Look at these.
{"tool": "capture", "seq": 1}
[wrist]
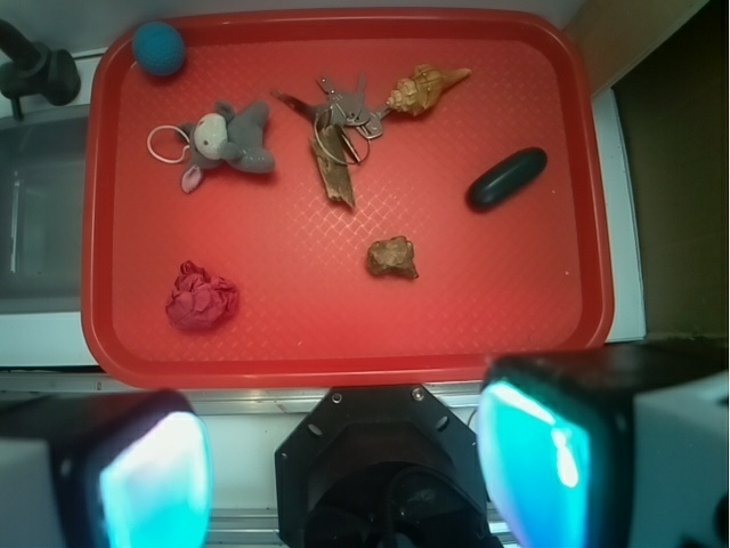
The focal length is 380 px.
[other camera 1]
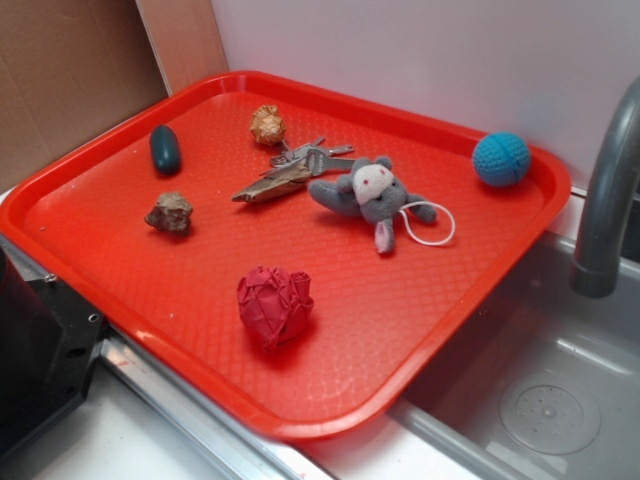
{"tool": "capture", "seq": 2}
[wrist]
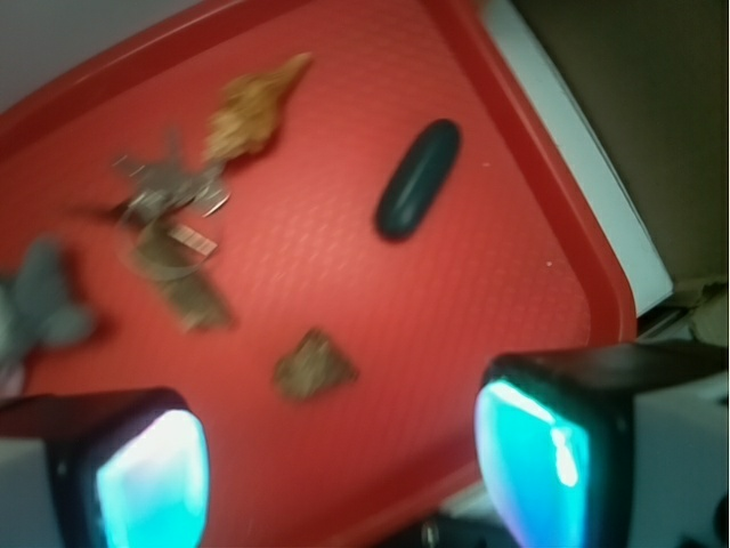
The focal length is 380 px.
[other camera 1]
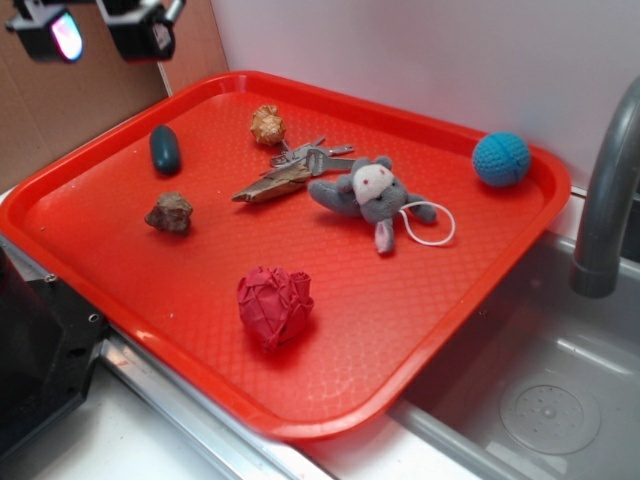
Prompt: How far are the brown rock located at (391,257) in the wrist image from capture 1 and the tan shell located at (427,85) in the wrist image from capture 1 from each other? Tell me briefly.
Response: Close to 150 millimetres.

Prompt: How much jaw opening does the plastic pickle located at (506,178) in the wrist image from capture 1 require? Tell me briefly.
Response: About 28 millimetres, judging by the image.

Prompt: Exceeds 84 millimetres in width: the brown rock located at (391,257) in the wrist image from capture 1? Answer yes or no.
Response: no

